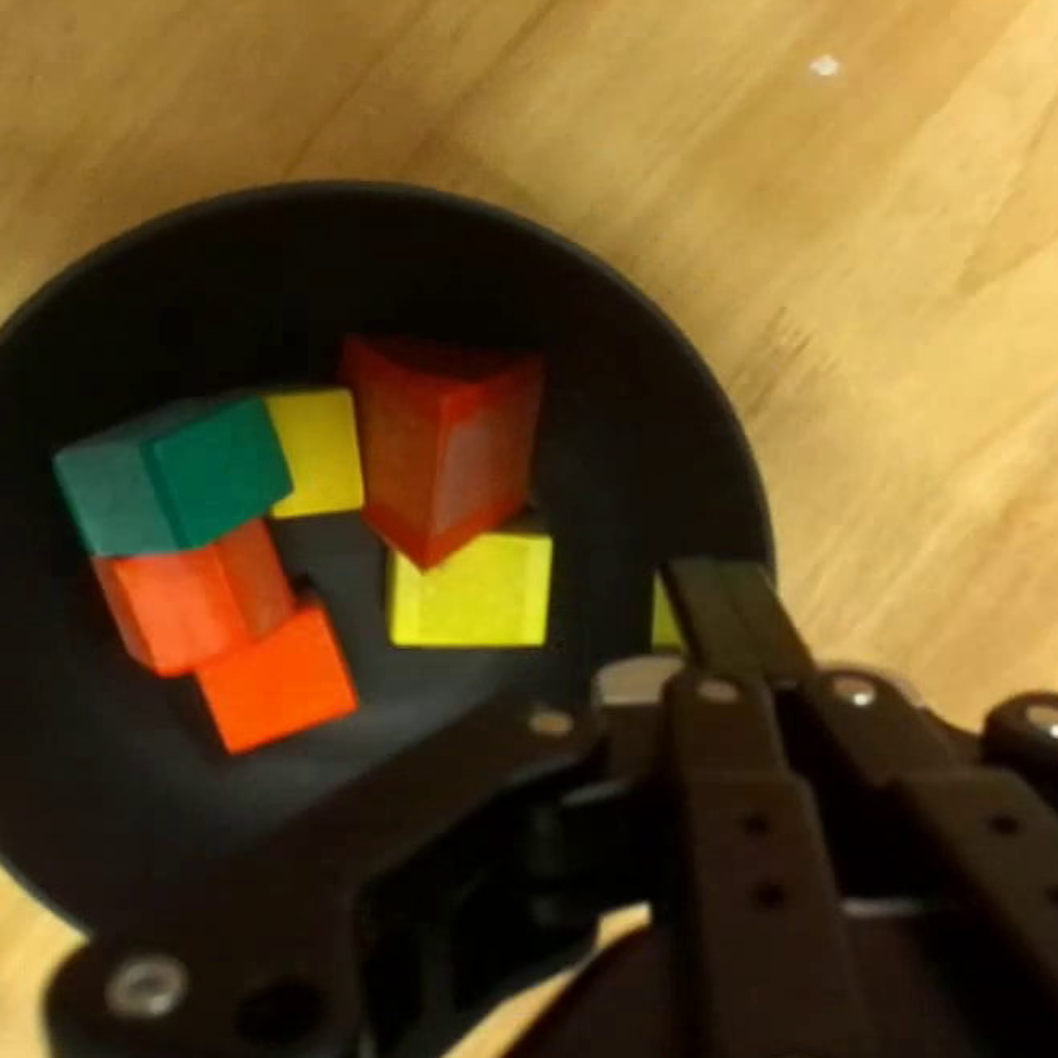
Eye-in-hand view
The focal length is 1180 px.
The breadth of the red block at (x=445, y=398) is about 3.9 centimetres.
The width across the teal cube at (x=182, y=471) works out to 2.9 centimetres.
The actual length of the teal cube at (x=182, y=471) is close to 4.4 centimetres.
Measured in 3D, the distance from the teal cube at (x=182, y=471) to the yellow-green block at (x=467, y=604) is 7.4 centimetres.
